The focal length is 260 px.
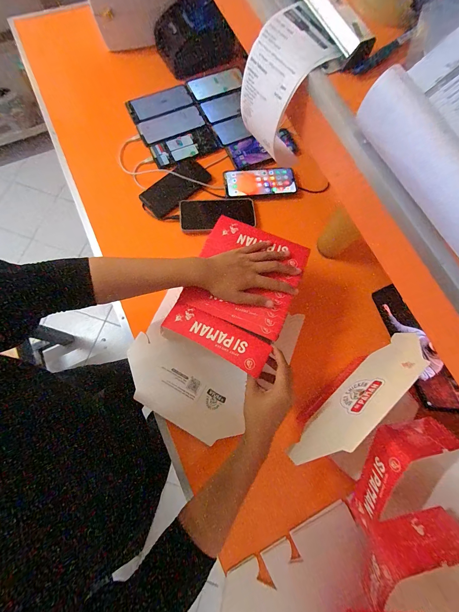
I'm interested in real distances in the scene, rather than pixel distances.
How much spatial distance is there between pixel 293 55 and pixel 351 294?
1.419 feet

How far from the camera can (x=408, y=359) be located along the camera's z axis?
1.292ft

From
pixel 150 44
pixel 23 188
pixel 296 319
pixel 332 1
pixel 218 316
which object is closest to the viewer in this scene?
pixel 332 1

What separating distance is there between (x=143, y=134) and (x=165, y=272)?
1.520 feet

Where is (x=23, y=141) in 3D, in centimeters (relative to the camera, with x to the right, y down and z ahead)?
(-120.7, -96.3, 152.7)

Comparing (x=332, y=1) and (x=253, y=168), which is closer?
(x=332, y=1)

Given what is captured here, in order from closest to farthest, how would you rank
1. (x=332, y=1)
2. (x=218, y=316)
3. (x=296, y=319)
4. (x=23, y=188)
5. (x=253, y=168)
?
1. (x=332, y=1)
2. (x=218, y=316)
3. (x=296, y=319)
4. (x=253, y=168)
5. (x=23, y=188)

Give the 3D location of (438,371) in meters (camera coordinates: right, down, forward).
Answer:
(0.380, 0.119, 0.474)

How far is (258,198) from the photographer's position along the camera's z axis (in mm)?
617

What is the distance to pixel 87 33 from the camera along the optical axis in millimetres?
805

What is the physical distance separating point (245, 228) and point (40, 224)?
1897 mm

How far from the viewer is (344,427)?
0.370 metres

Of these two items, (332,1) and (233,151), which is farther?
(233,151)

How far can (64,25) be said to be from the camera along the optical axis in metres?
0.800

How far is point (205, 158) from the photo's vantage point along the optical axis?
65.1cm

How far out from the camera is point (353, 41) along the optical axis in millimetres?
256

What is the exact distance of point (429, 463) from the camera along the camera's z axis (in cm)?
41.2

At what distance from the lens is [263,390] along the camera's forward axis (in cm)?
40.3

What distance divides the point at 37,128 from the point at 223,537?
81.89 inches

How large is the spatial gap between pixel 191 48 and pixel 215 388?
0.893 m

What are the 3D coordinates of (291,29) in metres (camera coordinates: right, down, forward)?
(0.066, -0.295, 0.278)

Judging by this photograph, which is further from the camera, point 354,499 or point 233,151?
point 233,151

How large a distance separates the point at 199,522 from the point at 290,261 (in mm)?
416
